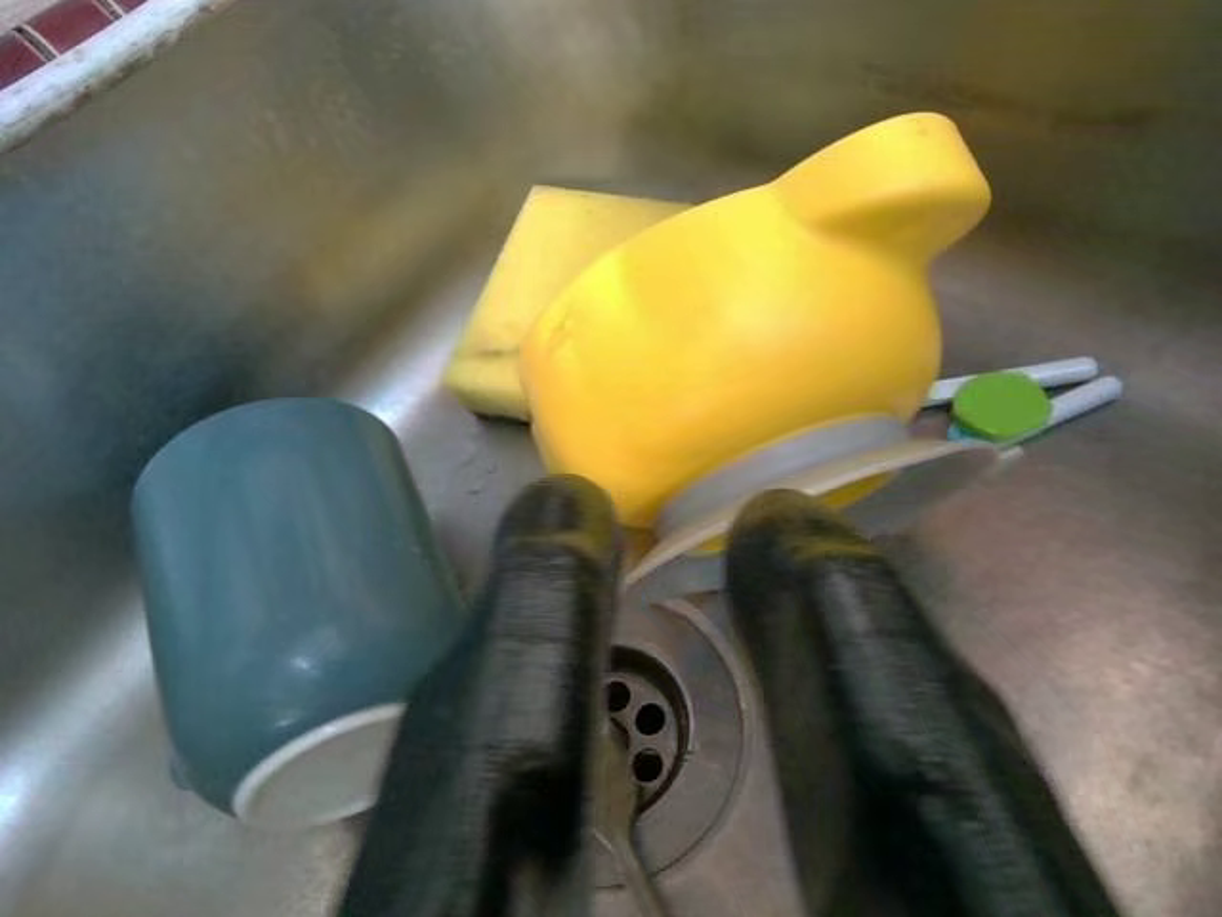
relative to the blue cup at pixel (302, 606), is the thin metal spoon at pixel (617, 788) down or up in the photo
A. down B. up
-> A.
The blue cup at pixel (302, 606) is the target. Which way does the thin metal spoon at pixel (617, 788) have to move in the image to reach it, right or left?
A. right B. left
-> B.
